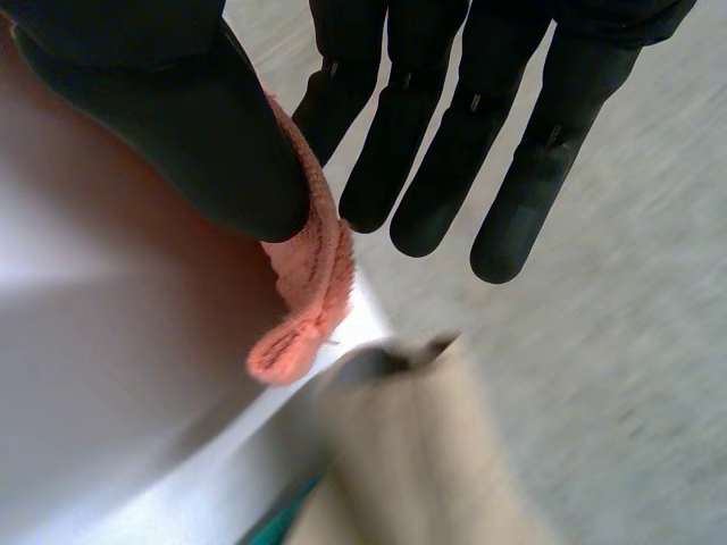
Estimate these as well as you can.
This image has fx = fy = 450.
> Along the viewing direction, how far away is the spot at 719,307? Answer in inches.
19.0 inches.
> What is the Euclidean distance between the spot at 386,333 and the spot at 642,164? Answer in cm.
35.4 centimeters.
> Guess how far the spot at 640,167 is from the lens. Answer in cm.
49.4 centimeters.
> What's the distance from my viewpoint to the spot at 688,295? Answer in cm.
49.0 centimeters.
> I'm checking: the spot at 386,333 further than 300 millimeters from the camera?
Yes.
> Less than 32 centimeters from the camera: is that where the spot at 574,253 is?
No.
